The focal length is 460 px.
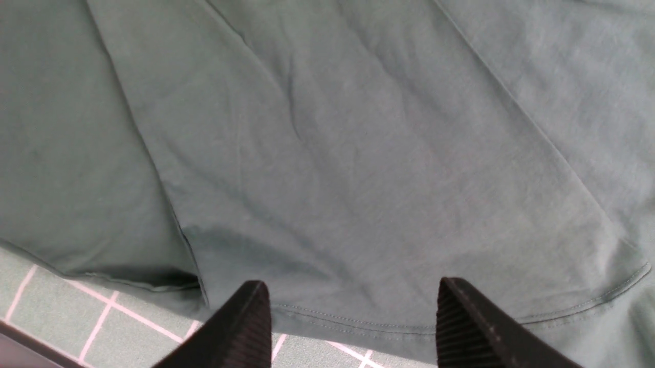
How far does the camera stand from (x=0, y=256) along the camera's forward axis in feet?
0.85

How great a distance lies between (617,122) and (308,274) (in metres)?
0.19

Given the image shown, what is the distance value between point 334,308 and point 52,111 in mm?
192

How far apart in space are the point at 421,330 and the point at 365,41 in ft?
0.55

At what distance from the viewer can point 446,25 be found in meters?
0.26

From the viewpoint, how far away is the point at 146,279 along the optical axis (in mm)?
262

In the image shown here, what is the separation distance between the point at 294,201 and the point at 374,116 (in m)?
0.07

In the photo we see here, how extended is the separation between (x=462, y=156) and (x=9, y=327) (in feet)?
0.90

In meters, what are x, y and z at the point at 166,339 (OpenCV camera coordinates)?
(-0.097, 0.083, 0.264)

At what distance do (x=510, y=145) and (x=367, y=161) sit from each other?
0.263ft

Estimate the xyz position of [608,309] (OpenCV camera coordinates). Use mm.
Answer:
(152, 66, 263)

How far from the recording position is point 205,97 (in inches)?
10.18

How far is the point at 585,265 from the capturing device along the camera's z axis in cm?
26.2

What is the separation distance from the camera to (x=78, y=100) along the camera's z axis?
25.9 cm

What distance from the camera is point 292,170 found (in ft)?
0.85

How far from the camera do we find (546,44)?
10.22 inches

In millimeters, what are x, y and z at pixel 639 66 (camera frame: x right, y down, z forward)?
(169, -71, 260)

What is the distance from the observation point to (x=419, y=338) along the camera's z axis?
0.27 metres
